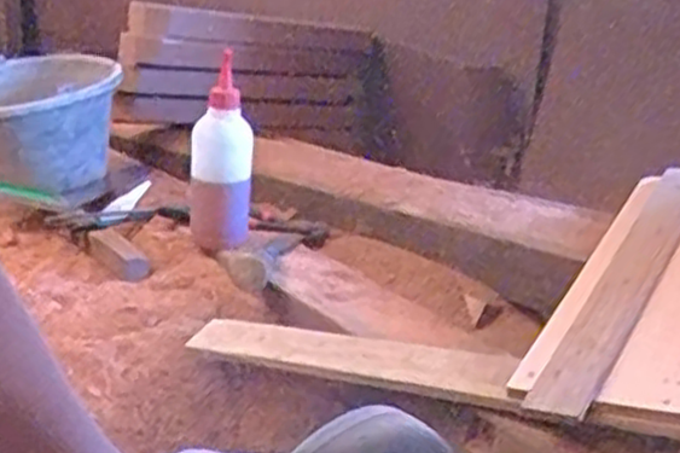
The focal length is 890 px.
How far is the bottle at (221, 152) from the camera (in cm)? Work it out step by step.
Endpoints: (225, 49), (218, 252)
True size ≈ 23.9 cm
Size in the image = √((225 - 218)² + (252 - 49)²) = 203 px
Distance = focal length × true size / size in the image = 890 × 23.9 / 203 = 104.8 cm
